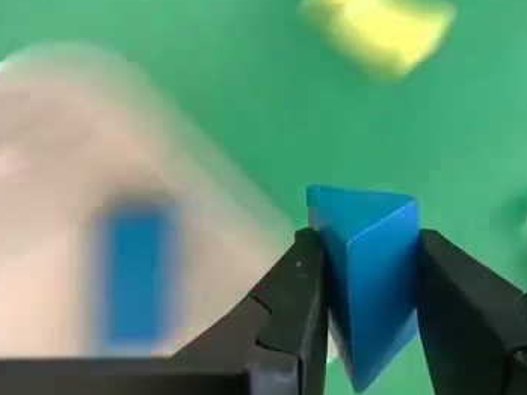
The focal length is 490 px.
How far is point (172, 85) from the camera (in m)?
0.22
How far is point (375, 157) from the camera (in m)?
0.28
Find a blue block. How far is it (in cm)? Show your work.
Pixel: (366, 222)
Edge pixels: (360, 192), (382, 368)
Span in the image = sqrt((382 - 360)^2 + (368 - 192)^2) = 177 px
Actual span: about 3.5 cm
Distance from the camera = focal length * actual span / span in the image = 490 * 3.5 / 177 = 9.7 cm
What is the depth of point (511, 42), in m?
0.33
